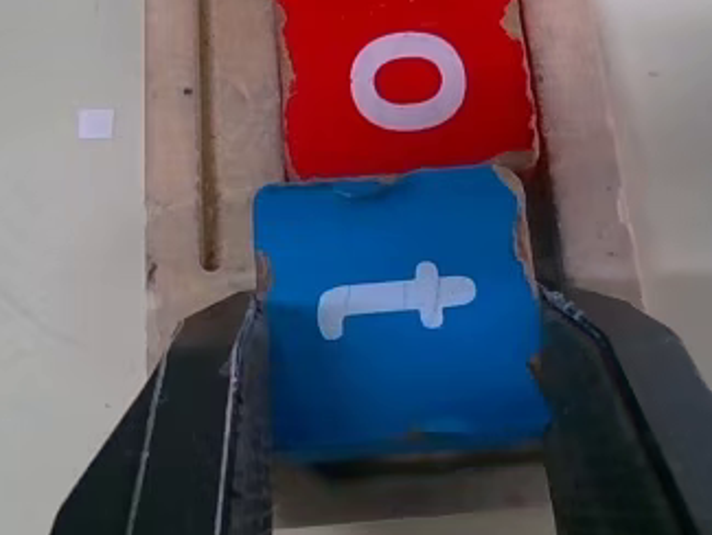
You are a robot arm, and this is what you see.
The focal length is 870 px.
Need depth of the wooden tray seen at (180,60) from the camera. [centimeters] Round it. Close to 12 centimeters.
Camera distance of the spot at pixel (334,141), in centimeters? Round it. Estimated at 10 centimeters.
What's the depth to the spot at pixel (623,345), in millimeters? Looks like 80 millimeters.
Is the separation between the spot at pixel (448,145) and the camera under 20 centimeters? yes
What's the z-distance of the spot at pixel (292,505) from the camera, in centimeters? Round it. 10 centimeters.
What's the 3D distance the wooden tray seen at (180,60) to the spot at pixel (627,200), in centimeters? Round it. My estimate is 6 centimeters.
